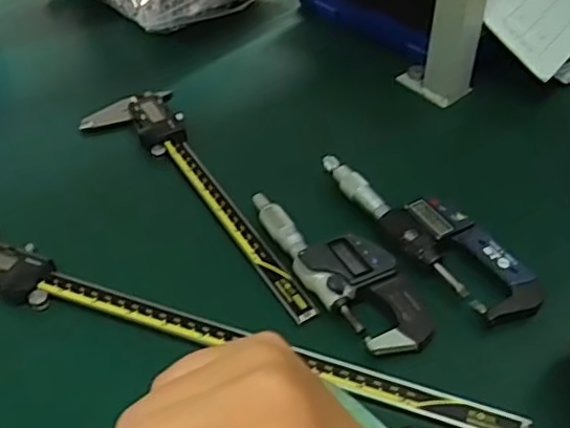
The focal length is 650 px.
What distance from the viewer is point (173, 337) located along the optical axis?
0.403 meters

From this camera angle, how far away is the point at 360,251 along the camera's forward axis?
0.424m

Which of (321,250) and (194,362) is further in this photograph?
(321,250)

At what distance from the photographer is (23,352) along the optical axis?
420 millimetres

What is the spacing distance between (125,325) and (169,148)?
0.171m

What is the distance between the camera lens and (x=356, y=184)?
47.4cm

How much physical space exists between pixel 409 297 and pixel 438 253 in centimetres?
4.3

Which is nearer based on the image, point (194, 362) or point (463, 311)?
point (194, 362)

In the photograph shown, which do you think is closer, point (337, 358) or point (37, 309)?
point (337, 358)

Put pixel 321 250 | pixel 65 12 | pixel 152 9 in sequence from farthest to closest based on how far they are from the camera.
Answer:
pixel 65 12
pixel 152 9
pixel 321 250

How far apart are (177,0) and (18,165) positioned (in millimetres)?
225

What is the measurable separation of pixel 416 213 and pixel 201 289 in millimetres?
156

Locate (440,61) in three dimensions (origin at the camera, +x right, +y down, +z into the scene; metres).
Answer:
(0.134, -0.131, 0.551)

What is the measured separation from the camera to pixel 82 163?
534 mm

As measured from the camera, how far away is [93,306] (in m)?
0.419

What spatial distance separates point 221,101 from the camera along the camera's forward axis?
2.179 ft

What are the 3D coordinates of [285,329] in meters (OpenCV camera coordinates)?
(0.000, 0.072, 0.405)

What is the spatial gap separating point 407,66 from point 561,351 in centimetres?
31.6

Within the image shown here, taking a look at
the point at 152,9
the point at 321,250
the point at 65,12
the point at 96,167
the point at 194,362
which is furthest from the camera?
the point at 65,12

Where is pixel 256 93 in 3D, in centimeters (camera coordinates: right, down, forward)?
(-2.9, -12.0, 65.0)

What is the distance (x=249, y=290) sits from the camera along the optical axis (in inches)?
16.92

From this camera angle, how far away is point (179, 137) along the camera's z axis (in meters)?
0.541

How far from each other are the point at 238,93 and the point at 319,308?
314 millimetres
